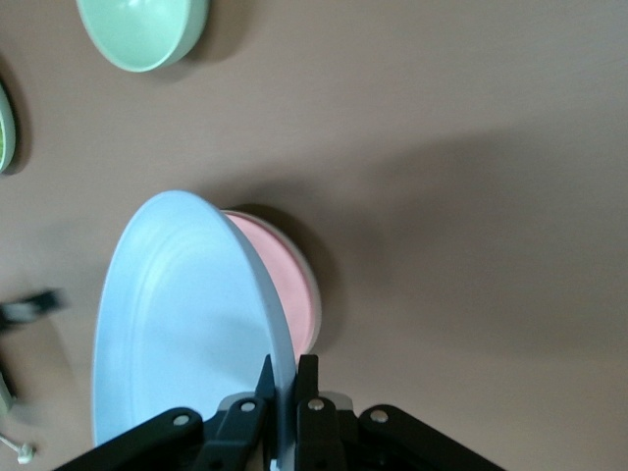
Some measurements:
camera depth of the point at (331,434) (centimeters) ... 9.7
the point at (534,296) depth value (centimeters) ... 31.5
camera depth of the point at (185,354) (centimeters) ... 22.2
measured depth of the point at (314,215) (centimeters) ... 37.9
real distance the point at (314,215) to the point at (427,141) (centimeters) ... 12.8
